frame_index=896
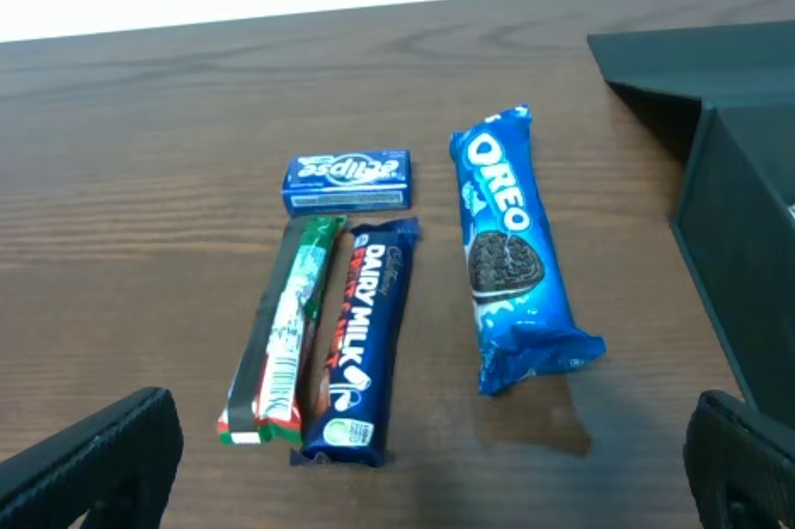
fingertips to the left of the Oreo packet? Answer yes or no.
yes

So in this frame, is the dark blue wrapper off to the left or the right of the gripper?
left

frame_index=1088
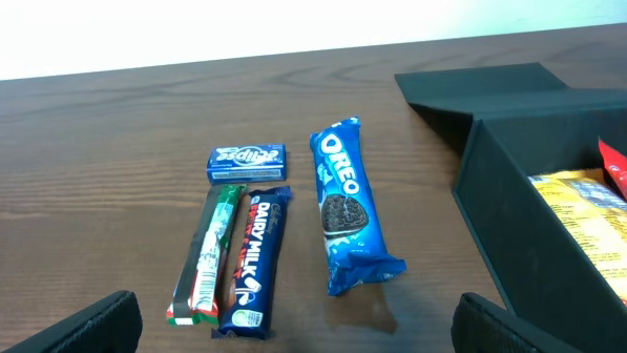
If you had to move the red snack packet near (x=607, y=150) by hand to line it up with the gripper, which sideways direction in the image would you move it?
left

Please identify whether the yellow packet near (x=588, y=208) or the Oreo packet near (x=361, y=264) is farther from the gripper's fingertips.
yellow packet

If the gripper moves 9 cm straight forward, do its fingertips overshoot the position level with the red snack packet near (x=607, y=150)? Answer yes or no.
no

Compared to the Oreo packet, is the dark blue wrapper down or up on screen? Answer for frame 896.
down

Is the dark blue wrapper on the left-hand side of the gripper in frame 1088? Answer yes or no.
yes

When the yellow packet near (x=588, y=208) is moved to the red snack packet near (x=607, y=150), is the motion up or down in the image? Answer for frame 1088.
up

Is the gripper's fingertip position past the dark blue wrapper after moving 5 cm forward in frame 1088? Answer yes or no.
no

